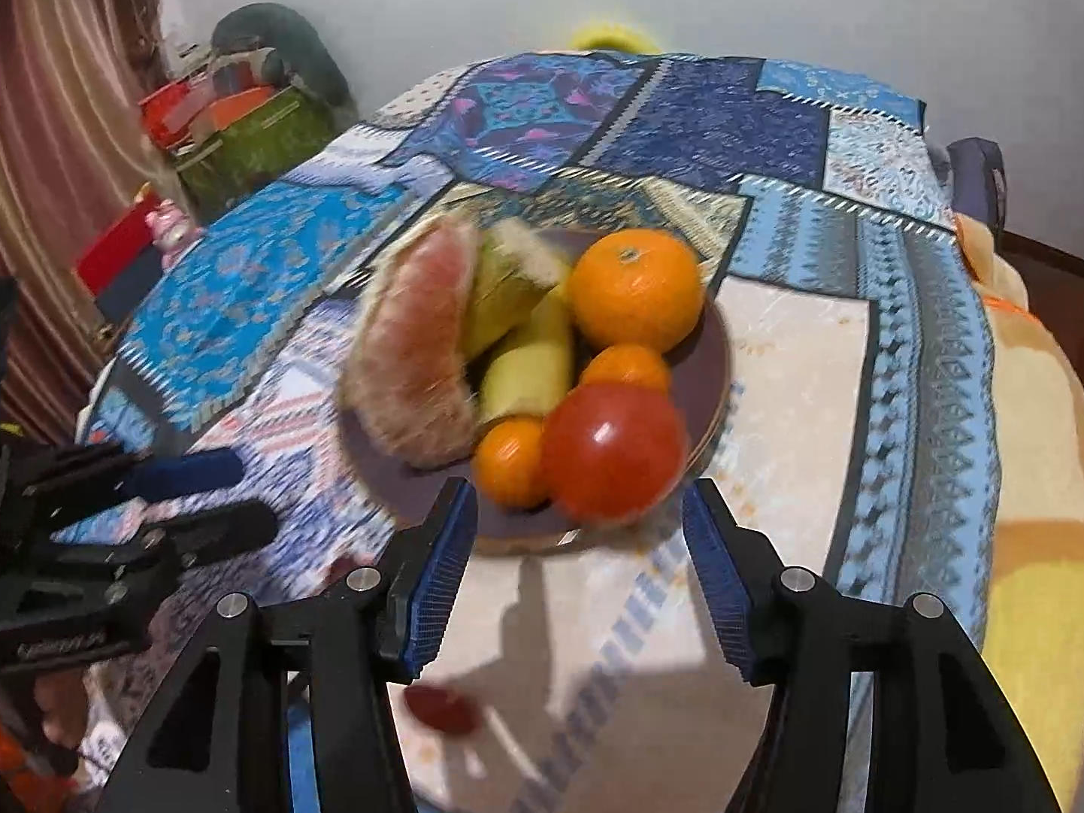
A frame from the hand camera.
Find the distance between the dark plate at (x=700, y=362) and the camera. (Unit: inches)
about 8.0 in
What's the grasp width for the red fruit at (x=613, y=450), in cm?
about 4.7 cm
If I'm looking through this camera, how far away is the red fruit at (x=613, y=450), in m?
about 0.137 m
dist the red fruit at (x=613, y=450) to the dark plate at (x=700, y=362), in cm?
about 8.4 cm
